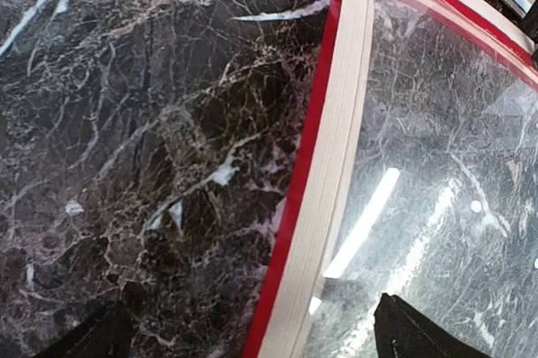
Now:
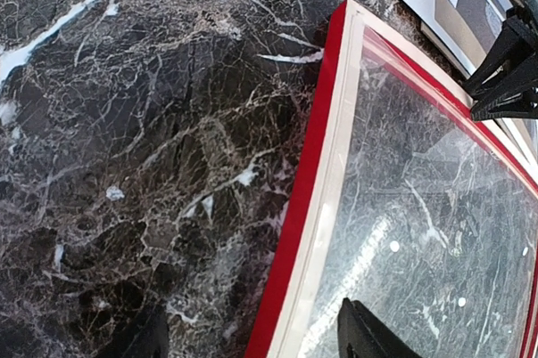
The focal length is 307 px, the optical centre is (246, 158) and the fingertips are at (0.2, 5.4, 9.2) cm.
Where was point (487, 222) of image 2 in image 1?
out of view
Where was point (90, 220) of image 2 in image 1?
[54, 238]
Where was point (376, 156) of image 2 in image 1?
[408, 127]
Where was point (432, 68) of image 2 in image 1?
[477, 4]
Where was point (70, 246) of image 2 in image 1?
[38, 265]
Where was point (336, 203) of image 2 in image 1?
[345, 195]
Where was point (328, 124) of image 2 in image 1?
[329, 90]
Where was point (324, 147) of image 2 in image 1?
[323, 121]
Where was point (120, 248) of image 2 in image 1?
[85, 266]
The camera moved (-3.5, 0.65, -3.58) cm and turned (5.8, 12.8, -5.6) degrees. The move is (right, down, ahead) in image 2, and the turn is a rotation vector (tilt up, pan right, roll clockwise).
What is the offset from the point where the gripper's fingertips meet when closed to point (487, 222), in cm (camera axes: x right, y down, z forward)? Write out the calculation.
Same point in image 1: out of view, so can't triangulate
Depth by eye ≈ 22.4 cm
Right of the camera ≈ 22.9 cm
Down from the camera ≈ 6.1 cm
From the fingertips = (right, down, depth) - fingertips = (22.9, 6.1, 22.4) - (0.2, 5.4, 9.2) = (22.7, 0.7, 13.2) cm
Would the fingertips close on that exact spot? no
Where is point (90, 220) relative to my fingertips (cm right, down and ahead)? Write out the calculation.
Same point in image 1: (54, 238)
Lens distortion: too large to triangulate
Depth by eye ≈ 11.5 cm
Right of the camera ≈ -6.5 cm
Down from the camera ≈ 2.6 cm
From the fingertips = (right, down, depth) - fingertips = (-6.5, 2.6, 11.5) - (0.2, 5.4, 9.2) = (-6.7, -2.8, 2.3) cm
Would the fingertips close on that exact spot? no
